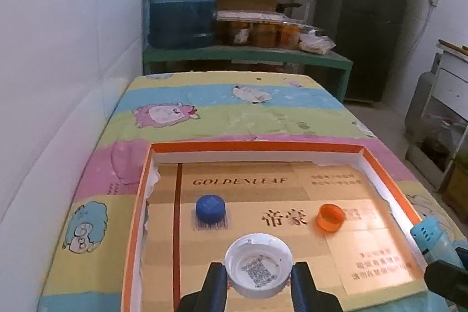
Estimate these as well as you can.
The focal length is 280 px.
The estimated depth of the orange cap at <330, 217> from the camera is 11.7 inches.
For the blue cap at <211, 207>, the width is 1.2 inches.
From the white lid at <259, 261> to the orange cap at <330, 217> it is 7.3 inches.
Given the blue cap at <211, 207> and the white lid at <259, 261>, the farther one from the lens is the blue cap.
